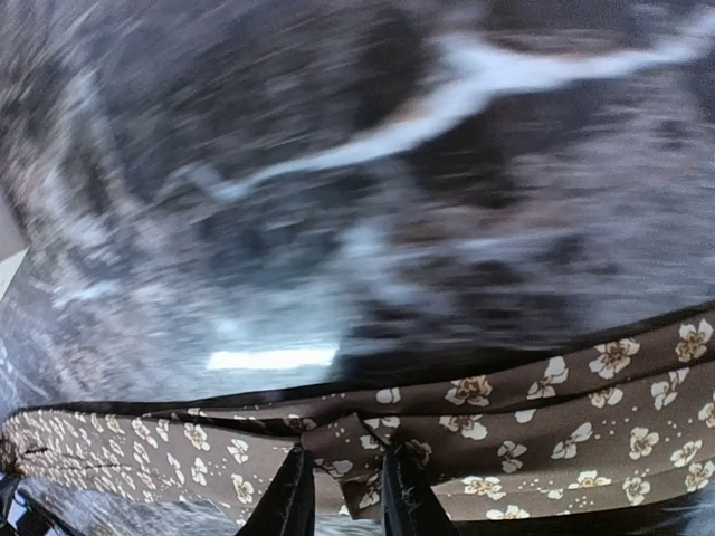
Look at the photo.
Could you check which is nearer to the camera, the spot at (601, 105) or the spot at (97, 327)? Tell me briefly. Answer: the spot at (601, 105)
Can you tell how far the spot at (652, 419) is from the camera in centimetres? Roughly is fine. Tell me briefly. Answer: 6 centimetres from the camera.
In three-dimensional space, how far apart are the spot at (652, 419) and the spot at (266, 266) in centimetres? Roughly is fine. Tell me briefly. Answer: ~10 centimetres
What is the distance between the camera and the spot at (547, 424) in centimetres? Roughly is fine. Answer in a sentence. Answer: The depth is 7 centimetres.
